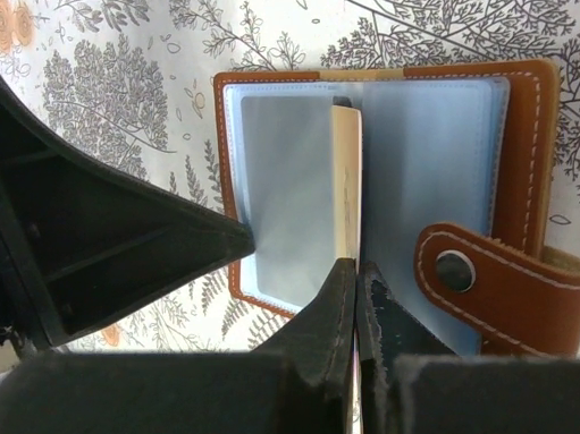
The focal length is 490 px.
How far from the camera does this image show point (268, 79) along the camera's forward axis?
0.194 metres

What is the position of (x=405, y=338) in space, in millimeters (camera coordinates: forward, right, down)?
(85, 21, 22)

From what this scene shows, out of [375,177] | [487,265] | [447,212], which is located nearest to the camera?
[487,265]

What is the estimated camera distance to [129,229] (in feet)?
0.628

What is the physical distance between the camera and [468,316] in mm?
121

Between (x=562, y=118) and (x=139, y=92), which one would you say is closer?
(x=562, y=118)

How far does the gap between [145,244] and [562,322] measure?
14.7 centimetres

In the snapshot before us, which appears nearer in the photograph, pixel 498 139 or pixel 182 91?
pixel 498 139

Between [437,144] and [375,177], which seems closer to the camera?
[437,144]

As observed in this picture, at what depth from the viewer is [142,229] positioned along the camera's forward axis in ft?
0.635

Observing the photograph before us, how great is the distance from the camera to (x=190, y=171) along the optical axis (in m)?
0.256

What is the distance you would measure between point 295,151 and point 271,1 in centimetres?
6.3

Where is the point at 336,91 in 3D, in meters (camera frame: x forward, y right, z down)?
(0.167, 0.016, -0.043)

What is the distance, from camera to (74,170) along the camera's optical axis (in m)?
0.180

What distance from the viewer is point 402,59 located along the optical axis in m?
0.159

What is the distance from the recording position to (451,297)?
0.124 m

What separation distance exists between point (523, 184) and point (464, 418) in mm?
106

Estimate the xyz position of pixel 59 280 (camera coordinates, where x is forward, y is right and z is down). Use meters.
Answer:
(0.178, -0.077, 0.021)

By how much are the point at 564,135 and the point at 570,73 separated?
17 millimetres

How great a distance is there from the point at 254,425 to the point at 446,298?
103 millimetres

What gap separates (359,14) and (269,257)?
10.4 cm

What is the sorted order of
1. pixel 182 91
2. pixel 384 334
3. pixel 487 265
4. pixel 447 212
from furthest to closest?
pixel 182 91 → pixel 447 212 → pixel 487 265 → pixel 384 334

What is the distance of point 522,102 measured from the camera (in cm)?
11.6
